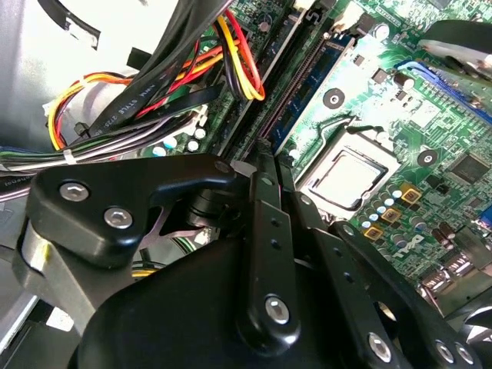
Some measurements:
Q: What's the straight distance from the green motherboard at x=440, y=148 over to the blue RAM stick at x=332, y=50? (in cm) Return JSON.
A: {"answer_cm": 9.7}
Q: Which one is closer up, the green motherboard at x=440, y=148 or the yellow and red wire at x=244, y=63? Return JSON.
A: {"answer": "yellow and red wire"}
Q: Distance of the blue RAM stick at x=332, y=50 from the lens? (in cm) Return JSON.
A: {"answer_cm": 14.7}
